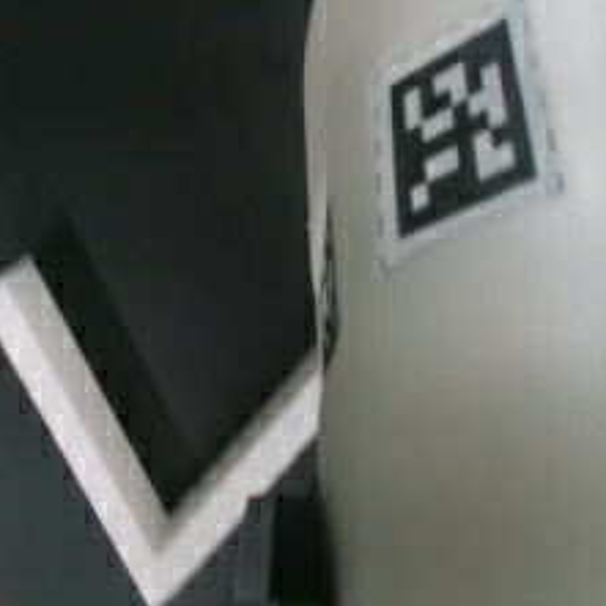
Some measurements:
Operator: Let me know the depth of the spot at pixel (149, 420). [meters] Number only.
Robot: 0.335
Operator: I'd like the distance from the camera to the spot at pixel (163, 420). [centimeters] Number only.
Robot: 33.5
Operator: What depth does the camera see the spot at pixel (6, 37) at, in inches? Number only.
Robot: 11.2
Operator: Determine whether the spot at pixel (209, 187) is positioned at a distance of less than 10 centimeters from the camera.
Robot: nope
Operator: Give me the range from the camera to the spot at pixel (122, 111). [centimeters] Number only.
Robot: 29.3
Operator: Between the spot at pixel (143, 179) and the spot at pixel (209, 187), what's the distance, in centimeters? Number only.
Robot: 4.5
